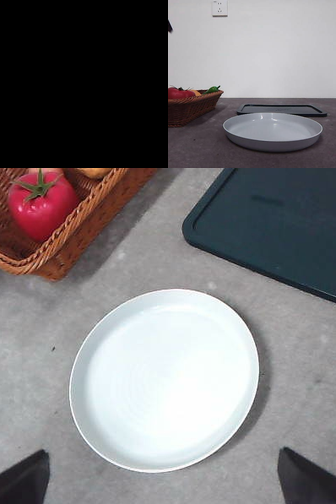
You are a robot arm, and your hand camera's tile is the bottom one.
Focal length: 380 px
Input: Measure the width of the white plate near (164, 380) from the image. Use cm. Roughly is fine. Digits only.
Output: 19
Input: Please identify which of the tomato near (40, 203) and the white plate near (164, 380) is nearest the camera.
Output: white plate
